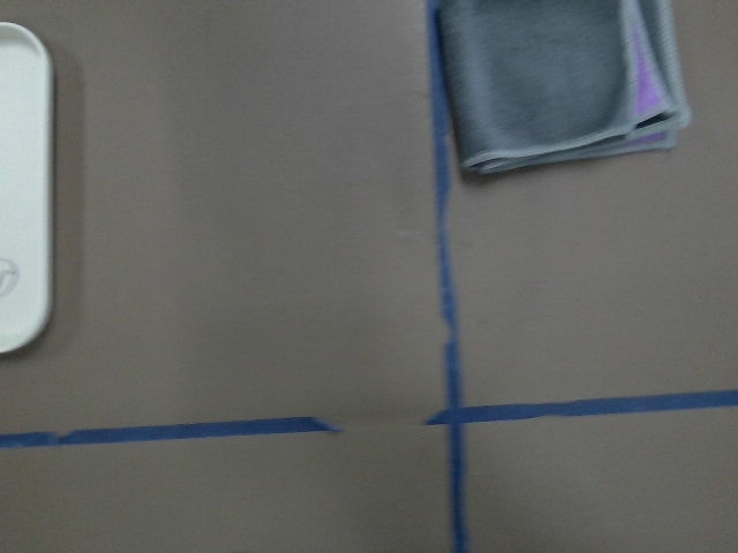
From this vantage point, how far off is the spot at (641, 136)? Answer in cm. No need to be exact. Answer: From the viewpoint of this photo, the spot at (641, 136) is 33 cm away.
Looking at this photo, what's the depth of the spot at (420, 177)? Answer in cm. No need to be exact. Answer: In camera coordinates, the spot at (420, 177) has a depth of 34 cm.
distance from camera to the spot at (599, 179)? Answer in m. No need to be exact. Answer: Seen from the camera, the spot at (599, 179) lies at a depth of 0.33 m.
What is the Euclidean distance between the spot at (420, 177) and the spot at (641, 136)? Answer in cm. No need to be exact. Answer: From the spot at (420, 177) to the spot at (641, 136) it is 14 cm.
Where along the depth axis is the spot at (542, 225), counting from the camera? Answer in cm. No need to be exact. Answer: The camera sees the spot at (542, 225) at a depth of 34 cm.
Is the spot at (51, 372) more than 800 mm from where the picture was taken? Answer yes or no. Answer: No
